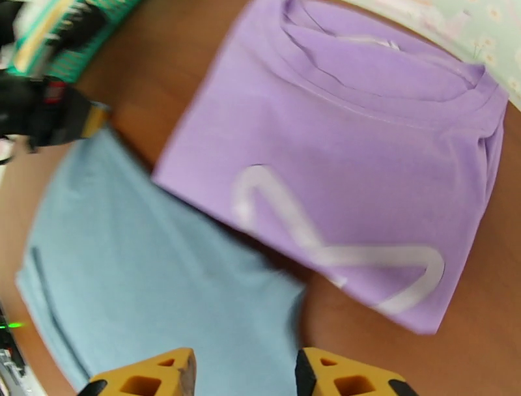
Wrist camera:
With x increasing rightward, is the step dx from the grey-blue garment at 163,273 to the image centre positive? yes
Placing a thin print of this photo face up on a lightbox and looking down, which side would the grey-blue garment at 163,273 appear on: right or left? left
